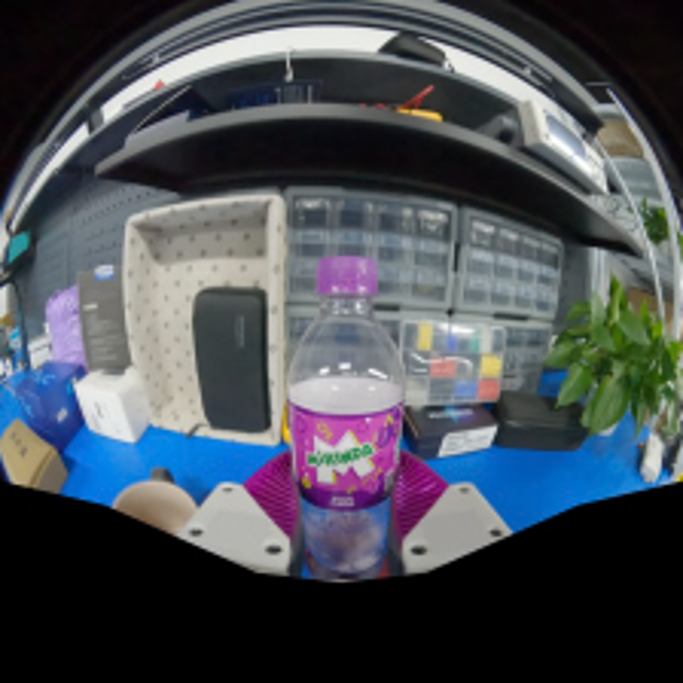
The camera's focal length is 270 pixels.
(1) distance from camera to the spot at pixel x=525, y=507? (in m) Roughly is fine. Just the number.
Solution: 0.23
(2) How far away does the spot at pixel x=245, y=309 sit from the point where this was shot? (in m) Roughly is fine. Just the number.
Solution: 0.31
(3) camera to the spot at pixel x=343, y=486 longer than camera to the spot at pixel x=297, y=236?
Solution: No.
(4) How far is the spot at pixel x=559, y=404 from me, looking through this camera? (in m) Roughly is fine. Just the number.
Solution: 0.31
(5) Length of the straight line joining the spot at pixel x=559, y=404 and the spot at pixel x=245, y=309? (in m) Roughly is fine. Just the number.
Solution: 0.49
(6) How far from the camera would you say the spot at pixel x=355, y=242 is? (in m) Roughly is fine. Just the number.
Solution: 0.39
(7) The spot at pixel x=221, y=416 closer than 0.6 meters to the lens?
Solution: Yes.
